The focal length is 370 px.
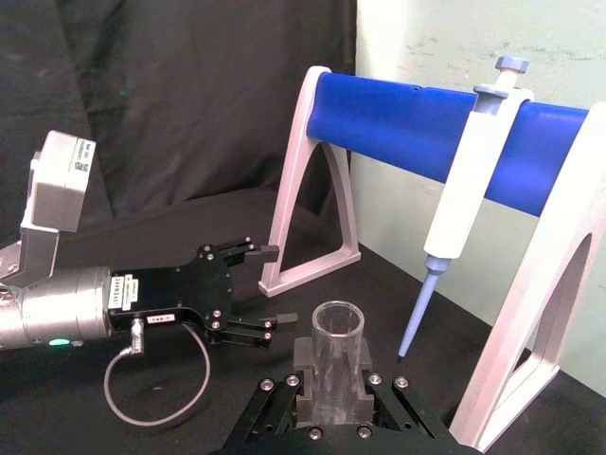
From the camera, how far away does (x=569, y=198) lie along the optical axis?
0.223m

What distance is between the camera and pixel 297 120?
42.3cm

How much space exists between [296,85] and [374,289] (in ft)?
1.485

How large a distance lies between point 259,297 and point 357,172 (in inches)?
23.93

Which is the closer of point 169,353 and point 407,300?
point 169,353

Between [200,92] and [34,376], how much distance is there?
1.641ft

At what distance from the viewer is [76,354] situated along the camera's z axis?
15.71 inches

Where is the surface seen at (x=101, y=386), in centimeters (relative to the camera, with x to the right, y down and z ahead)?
(-19.9, 15.7, 36.6)

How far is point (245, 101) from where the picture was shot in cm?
71.6

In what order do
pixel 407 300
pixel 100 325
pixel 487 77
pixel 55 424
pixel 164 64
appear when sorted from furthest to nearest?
pixel 487 77 > pixel 164 64 > pixel 407 300 > pixel 55 424 > pixel 100 325

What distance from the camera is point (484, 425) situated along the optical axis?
28.5 cm

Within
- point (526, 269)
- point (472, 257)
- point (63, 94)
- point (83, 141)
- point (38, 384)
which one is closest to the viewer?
point (83, 141)

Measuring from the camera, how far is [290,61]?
2.363ft

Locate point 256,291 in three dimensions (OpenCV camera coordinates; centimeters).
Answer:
(-6.2, 8.5, 50.5)

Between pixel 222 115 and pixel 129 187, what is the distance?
0.219 m

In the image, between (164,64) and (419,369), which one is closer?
(419,369)

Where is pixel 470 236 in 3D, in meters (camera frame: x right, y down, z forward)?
(0.361, 0.017, 0.799)

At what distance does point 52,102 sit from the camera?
0.566 m

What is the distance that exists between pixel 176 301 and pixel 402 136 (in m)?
0.238

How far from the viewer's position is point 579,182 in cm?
21.9

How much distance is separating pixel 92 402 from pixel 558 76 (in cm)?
75.5

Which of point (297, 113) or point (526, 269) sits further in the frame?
point (297, 113)

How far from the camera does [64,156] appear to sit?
0.197 metres
